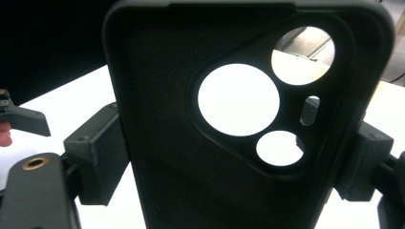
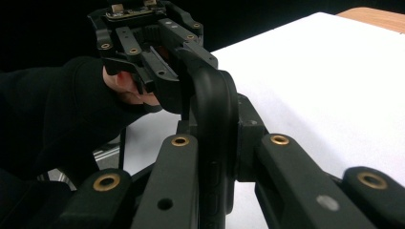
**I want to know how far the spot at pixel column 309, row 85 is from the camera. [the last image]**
Around 316 millimetres.

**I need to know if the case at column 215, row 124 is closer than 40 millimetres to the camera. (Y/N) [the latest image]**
N

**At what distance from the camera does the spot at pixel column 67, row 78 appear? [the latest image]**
It's roughly 256 millimetres from the lens.

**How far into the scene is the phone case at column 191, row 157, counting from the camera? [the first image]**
Roughly 75 millimetres.

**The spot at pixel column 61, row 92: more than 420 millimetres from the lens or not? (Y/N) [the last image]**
N

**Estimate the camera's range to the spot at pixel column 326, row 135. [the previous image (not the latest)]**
Maybe 70 millimetres.

